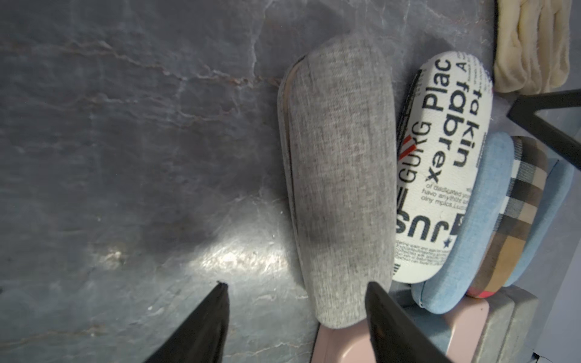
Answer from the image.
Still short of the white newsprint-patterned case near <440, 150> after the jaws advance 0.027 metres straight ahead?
Yes.
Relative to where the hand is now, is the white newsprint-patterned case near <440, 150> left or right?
The white newsprint-patterned case near <440, 150>? right.
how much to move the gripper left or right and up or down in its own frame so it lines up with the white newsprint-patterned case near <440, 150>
It's 0.095 metres to the right and 0.044 metres up in the gripper's frame.
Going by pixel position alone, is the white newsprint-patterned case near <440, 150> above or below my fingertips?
In the image, the white newsprint-patterned case near <440, 150> is above the fingertips.
